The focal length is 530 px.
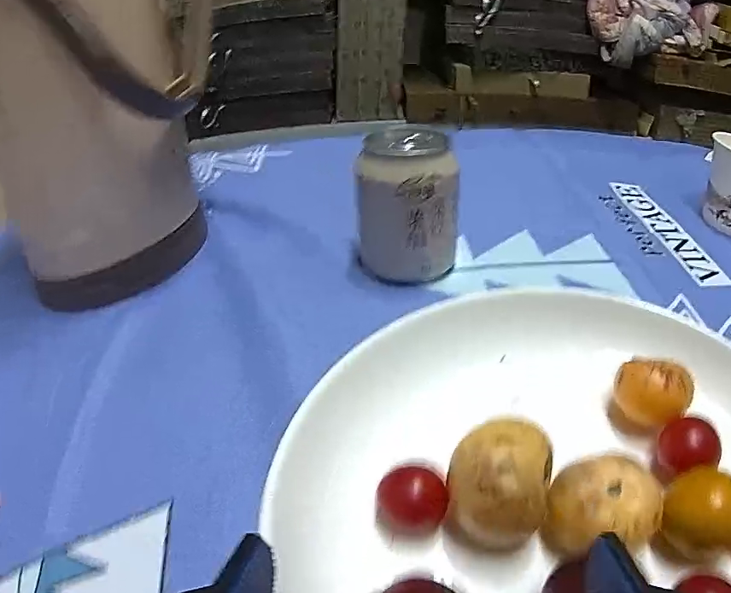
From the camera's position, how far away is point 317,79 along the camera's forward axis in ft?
4.103

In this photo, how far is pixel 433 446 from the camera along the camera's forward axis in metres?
0.221

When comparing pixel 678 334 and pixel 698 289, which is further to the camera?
pixel 698 289

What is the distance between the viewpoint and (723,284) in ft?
1.086

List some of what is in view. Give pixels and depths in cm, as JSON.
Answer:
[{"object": "spotted yellow fruit", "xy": [500, 481], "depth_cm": 16.0}, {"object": "white plate", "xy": [517, 336], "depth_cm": 26.0}, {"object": "drink can", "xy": [407, 208], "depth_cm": 30.7}, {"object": "tall beige thermos", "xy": [81, 80], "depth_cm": 27.1}]

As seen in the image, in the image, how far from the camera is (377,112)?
1313 mm

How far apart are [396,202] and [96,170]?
0.199m

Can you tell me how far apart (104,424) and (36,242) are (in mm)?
167

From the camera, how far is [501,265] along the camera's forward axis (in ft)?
1.162

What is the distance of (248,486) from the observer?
0.220 metres

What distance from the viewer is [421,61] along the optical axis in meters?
1.546

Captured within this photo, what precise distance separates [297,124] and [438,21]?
1.517ft

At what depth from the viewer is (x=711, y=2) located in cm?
102.5

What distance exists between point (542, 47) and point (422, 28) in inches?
17.85

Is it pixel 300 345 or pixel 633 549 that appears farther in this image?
pixel 300 345

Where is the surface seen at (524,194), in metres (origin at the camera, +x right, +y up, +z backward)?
(0.136, 0.094, -0.443)

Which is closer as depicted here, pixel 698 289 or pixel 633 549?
pixel 633 549

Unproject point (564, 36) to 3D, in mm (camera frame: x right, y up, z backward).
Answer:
(464, 684, -1148)
